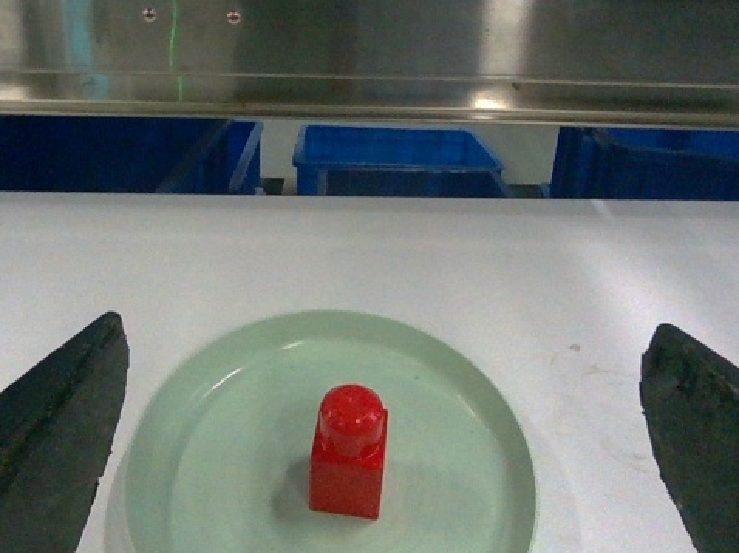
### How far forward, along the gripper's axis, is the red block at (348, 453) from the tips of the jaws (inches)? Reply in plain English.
The gripper's remaining advance to be level with the red block at (348, 453) is 3.7 inches.

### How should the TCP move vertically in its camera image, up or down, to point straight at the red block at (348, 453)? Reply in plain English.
Going by the hand-eye camera, the hand must shift toward the red block at (348, 453) down.

